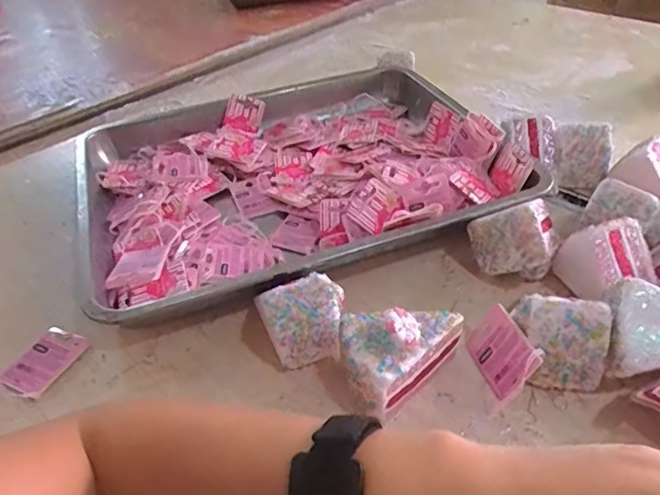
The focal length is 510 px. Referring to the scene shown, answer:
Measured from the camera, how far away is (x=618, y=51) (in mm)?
850

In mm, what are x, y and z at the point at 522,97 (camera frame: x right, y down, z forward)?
(278, -217, 744)

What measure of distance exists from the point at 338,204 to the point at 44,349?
0.952 feet

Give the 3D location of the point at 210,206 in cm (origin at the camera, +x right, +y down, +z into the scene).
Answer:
(-13.0, -4.4, 55.9)

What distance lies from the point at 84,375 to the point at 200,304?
0.105m

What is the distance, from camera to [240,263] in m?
0.470

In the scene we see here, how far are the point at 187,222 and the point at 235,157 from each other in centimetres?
12.9

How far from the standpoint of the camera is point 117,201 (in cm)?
57.8

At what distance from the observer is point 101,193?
1.911ft

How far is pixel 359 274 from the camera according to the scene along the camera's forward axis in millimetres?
472

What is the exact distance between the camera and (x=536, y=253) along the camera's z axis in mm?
418

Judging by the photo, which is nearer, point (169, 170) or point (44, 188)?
point (169, 170)

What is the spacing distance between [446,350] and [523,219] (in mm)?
130

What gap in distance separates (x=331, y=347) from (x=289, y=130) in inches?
13.18

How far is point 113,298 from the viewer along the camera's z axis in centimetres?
44.4

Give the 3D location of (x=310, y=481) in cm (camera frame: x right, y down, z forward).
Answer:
(-0.9, 10.8, 23.8)

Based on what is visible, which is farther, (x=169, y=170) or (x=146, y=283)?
(x=169, y=170)

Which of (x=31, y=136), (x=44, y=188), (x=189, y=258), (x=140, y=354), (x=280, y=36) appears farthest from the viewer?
(x=280, y=36)

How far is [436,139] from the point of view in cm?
63.1

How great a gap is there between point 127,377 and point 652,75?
32.68 inches

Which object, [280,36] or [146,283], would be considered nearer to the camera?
[146,283]

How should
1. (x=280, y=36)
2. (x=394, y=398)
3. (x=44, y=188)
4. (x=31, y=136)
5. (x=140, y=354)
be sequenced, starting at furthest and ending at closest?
(x=280, y=36), (x=31, y=136), (x=44, y=188), (x=140, y=354), (x=394, y=398)

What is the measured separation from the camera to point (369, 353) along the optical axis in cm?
34.4
